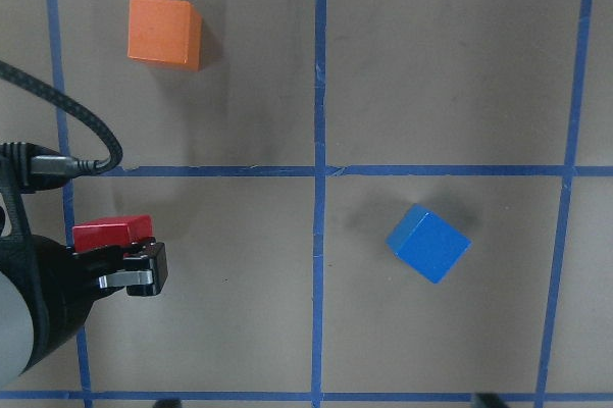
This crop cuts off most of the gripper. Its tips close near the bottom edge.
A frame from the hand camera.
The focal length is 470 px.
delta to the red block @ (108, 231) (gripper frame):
left by 14.8 centimeters / up by 3.9 centimeters / forward by 20.1 centimeters
